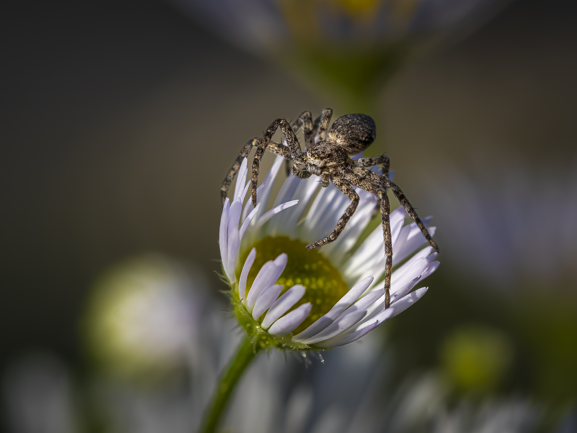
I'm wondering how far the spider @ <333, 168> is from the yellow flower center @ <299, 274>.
Close to 1.1 cm.
